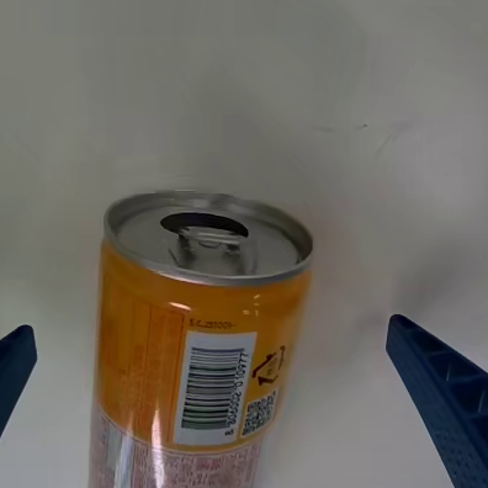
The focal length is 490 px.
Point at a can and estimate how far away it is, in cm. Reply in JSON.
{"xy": [199, 325], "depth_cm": 9.9}
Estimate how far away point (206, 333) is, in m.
0.10
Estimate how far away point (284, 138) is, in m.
0.14
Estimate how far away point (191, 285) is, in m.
0.10
